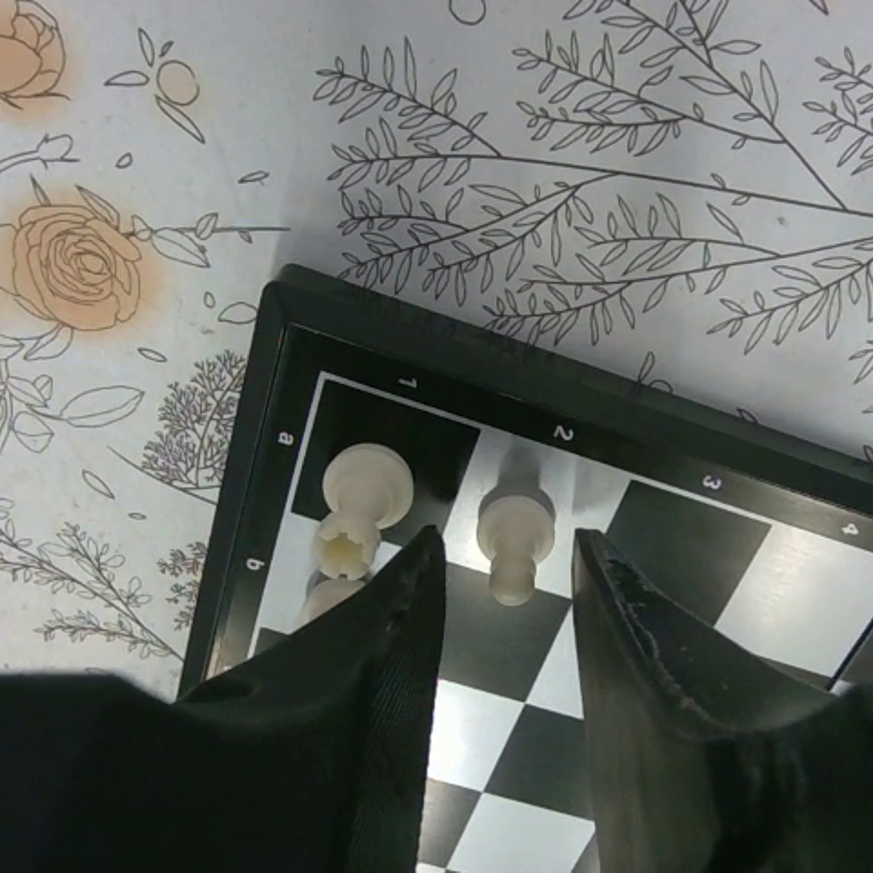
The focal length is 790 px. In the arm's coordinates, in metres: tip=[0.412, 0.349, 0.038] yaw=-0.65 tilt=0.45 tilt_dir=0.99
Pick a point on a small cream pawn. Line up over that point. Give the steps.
Small cream pawn: at (515, 531)
Spot straight below the gripper: (511, 532)
Gap right in the image ~ 0.001 m
Gap up in the image ~ 0.001 m
Image right, in the arm's axes = (cos(yaw), sin(yaw)) = (cos(-0.65), sin(-0.65)) = (0.796, -0.605)
Image up, in the arm's axes = (-sin(yaw), cos(yaw)) = (0.605, 0.796)
Move = gap right * image right + gap up * image up = 0.001 * (0.796, -0.605) + 0.001 * (0.605, 0.796) = (0.001, 0.000) m
Goal = tip + move = (0.412, 0.349) + (0.001, 0.000) = (0.413, 0.349) m
Distance to move = sqrt(0.001**2 + 0.000**2) = 0.001 m
Lined up already (within 0.02 m)? 0.001 < 0.02, so yes
